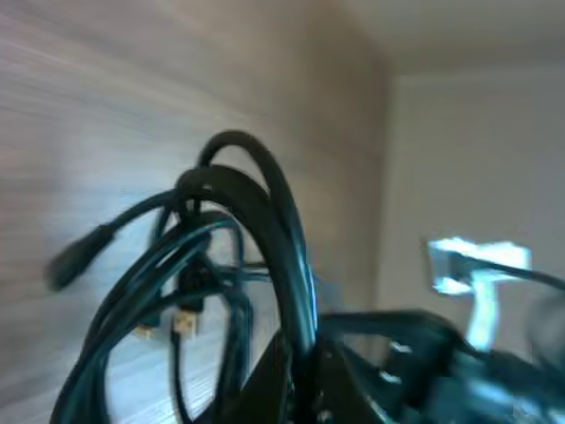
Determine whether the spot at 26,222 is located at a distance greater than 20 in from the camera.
no
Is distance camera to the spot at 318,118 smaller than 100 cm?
yes
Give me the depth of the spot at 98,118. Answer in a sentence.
The distance from the camera to the spot at 98,118 is 26.8 cm.
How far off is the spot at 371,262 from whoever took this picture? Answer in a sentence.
In this image, the depth of the spot at 371,262 is roughly 82.3 cm.
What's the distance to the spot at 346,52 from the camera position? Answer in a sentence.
The z-distance from the camera to the spot at 346,52 is 60.8 cm.
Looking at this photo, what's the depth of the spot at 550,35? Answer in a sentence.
Measured from the camera, the spot at 550,35 is 64.5 cm away.
